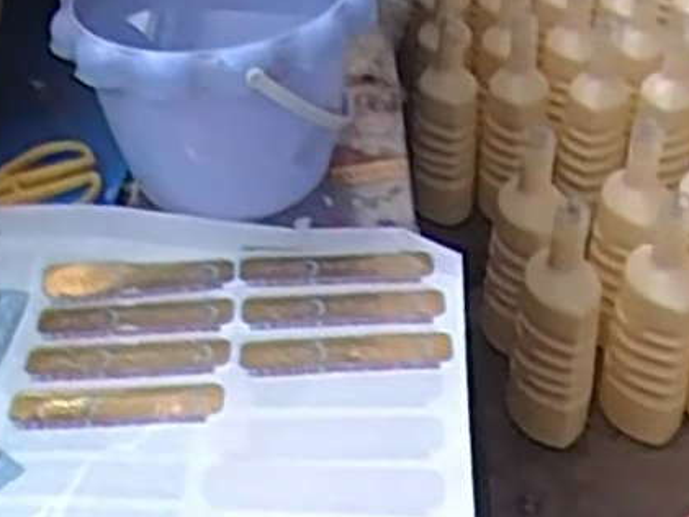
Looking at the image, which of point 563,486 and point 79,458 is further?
point 563,486

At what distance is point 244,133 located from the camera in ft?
1.835

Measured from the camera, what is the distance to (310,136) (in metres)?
0.569

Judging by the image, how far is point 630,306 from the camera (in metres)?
1.131

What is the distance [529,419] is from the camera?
1194 mm

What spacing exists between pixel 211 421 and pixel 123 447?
0.038 metres

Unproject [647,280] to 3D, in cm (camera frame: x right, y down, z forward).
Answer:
(27.4, 2.0, 111.2)

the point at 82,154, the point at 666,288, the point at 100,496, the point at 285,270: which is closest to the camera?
the point at 100,496

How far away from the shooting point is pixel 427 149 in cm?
144.6

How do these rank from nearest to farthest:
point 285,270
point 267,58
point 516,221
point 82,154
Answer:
1. point 267,58
2. point 285,270
3. point 82,154
4. point 516,221

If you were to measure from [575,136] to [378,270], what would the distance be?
34.42 inches

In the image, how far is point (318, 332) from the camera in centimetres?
54.3

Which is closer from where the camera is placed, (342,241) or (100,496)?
(100,496)

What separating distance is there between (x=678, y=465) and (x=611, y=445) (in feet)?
0.248

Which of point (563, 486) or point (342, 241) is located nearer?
point (342, 241)

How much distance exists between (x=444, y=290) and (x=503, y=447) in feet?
2.258

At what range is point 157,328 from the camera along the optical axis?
0.550 meters

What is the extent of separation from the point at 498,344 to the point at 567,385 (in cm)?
14.5

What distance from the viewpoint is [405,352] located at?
0.531 m

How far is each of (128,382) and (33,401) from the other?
0.042 meters

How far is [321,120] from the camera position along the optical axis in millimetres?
560

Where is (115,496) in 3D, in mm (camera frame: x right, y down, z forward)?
(-91, 95, 470)

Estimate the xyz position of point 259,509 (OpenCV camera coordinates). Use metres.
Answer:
(-0.033, 0.098, 0.465)
